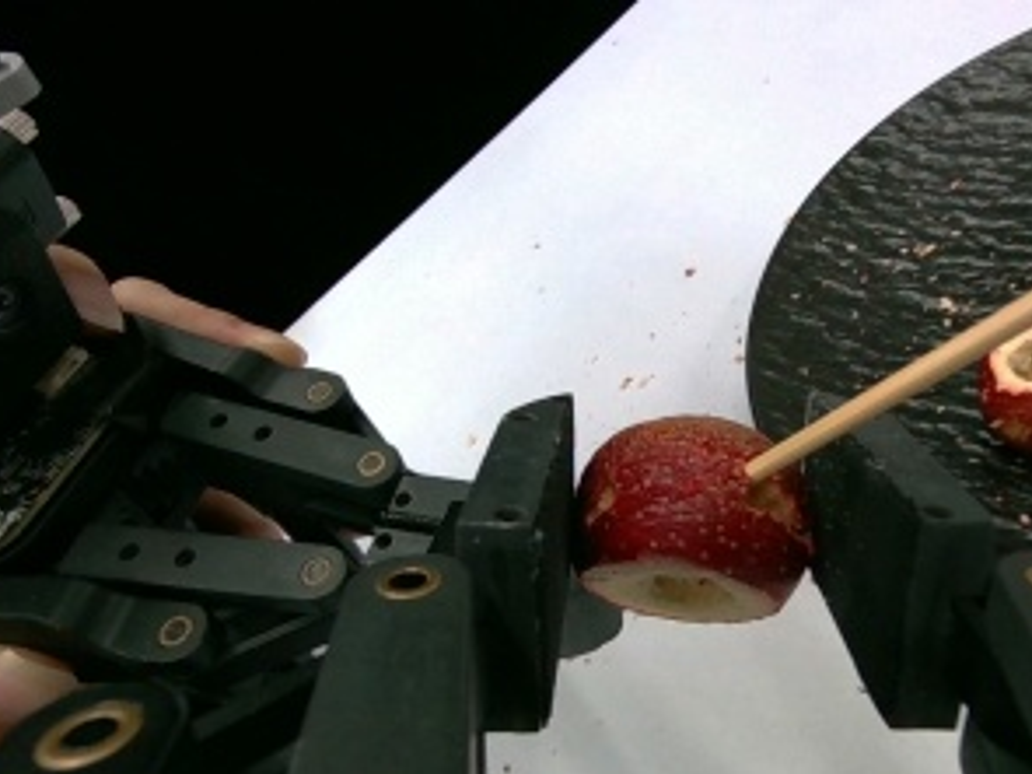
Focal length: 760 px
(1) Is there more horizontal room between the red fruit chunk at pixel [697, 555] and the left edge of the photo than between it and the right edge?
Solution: yes
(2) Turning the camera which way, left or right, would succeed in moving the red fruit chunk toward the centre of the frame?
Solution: right
